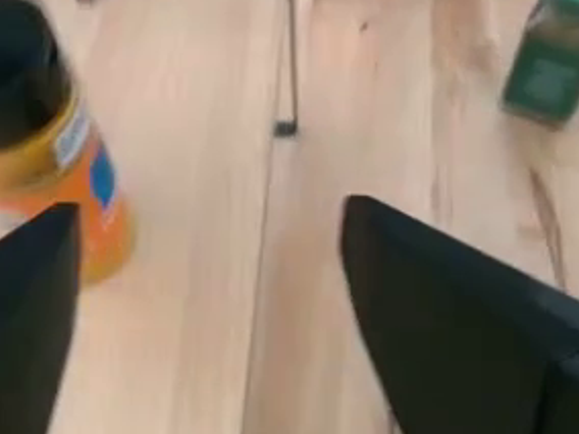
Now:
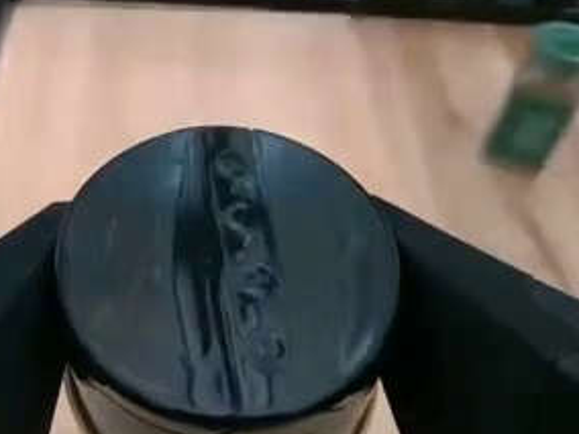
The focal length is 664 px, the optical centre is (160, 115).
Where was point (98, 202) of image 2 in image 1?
moved
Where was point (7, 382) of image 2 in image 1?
on the gripper
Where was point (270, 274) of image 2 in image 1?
moved
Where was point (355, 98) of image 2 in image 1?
[368, 35]
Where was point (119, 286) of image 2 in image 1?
moved
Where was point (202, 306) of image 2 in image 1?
moved
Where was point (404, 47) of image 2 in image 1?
out of view
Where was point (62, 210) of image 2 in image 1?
on the gripper
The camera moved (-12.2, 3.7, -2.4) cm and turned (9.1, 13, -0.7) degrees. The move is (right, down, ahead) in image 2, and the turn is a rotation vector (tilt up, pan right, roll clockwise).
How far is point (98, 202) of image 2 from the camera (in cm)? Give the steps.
In image 1: it moved, so can't triangulate
Depth: about 9.5 cm
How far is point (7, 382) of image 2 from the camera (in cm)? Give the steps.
In image 1: it moves with the camera, so can't triangulate
Depth: about 7.0 cm
